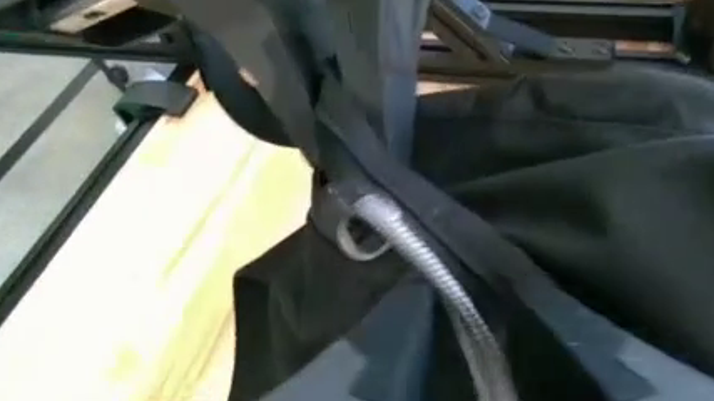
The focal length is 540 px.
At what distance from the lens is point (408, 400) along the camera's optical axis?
0.238ft

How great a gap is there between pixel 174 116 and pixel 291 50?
0.901 feet

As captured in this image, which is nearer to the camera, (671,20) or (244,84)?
(244,84)

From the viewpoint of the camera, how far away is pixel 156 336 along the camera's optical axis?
0.28m

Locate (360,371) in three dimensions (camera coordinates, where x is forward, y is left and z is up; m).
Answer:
(0.065, -0.001, -0.021)

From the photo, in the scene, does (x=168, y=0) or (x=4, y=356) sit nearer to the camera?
(x=168, y=0)

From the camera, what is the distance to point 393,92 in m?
0.14

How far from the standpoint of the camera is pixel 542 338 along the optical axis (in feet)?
0.27

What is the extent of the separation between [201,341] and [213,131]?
15.3 cm

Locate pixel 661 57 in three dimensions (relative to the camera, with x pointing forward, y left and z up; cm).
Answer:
(31.2, -18.6, 8.8)

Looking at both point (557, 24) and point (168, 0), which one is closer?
point (168, 0)

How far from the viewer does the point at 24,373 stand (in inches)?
11.25

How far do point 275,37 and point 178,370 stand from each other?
188 mm

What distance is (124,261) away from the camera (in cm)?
31.8

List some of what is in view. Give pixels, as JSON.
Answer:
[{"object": "ring", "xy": [353, 226]}]

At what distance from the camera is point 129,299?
30.0 centimetres

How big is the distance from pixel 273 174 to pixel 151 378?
0.13 m

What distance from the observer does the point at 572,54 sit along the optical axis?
0.32 metres
